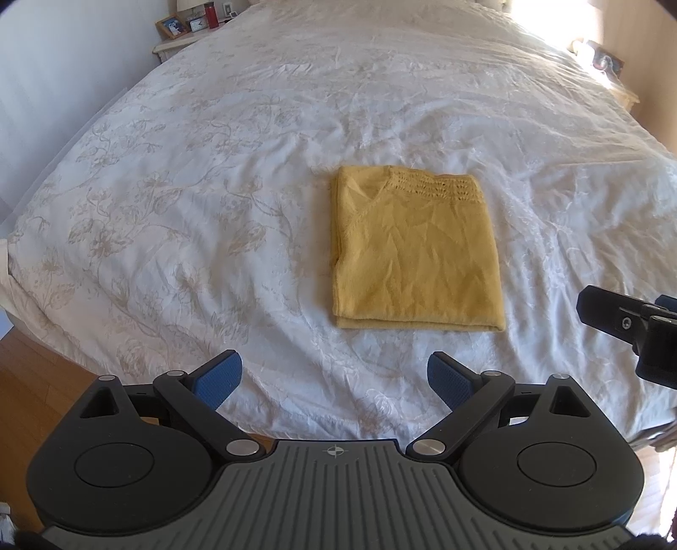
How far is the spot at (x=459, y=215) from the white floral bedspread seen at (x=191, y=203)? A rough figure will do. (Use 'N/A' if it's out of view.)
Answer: around 39 cm
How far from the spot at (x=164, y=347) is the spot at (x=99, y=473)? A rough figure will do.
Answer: around 34 cm
